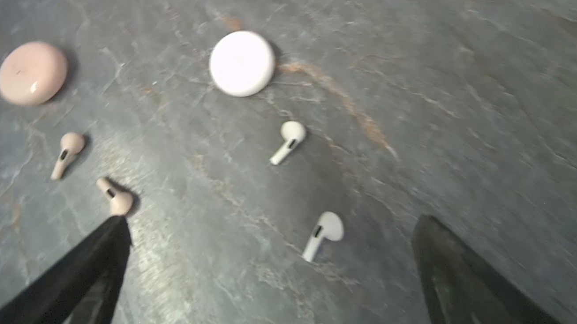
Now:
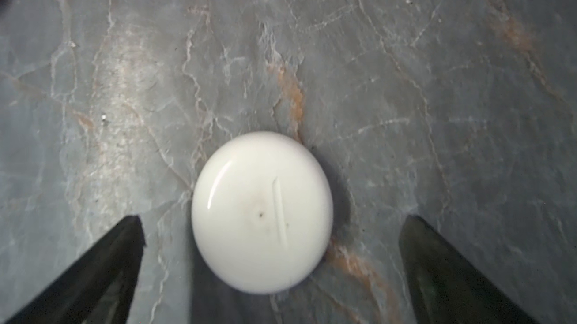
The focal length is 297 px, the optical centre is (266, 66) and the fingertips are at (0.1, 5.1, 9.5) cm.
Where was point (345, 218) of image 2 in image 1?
[280, 53]
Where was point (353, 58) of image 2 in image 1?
out of view
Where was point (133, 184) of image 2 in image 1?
[184, 98]
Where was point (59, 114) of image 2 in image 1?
[133, 94]
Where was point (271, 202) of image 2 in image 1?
[241, 55]
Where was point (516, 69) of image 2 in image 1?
out of view
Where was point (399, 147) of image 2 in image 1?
[286, 15]
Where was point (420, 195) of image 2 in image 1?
[304, 27]
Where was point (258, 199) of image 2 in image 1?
[235, 53]
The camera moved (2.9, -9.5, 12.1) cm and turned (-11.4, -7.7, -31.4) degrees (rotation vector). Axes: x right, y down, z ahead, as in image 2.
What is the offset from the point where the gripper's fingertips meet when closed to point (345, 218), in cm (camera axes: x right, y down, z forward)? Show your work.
Match in image 1: (280, 53)
Lens distortion: small
With the camera's turn undone = (280, 53) rotated by (11.4, 7.7, 31.4) degrees = (341, 15)
Parallax in y = 15 - 218 = -203 px
Pixels from centre = 15 - 66 = -51 px
Depth = (focal length · move down - pixels from centre · move ahead) / parallax = (297 · (-9.5) - (-51) · 12.1) / (-203) = (-2821.5 - (-617.1)) / (-203) = -2204.4 / (-203) = 10.9 cm
Right of the camera ≈ 2.9 cm
Down from the camera ≈ 5.2 cm
From the fingertips = (right, down, depth) - fingertips = (2.9, 5.2, 10.9) - (0.1, 5.1, 9.5) = (2.8, 0.1, 1.4) cm
Would the fingertips close on that exact spot? maybe
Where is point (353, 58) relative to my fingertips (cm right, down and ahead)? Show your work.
Match in image 1: out of view, so can't triangulate
Depth by eye ≈ 12.8 cm
Right of the camera = (x - centre x) · depth / focal length = (353 - 266) · 12.8 / 297 = 3.7 cm
Down from the camera = (y - centre y) · depth / focal length = (58 - 66) · 12.8 / 297 = -0.3 cm
From the fingertips = (right, down, depth) - fingertips = (3.7, -0.3, 12.8) - (0.1, 5.1, 9.5) = (3.6, -5.4, 3.3) cm
Would the fingertips close on that exact spot? no
